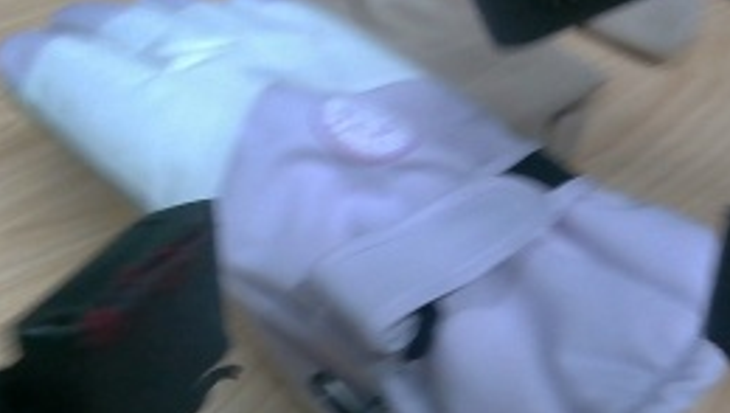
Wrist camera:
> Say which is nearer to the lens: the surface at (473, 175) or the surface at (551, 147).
Closer: the surface at (473, 175)
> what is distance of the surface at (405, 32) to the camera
Approximately 13.0 inches.
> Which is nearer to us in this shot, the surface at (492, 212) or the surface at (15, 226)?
the surface at (492, 212)
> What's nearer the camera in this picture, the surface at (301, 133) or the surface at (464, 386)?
The surface at (464, 386).
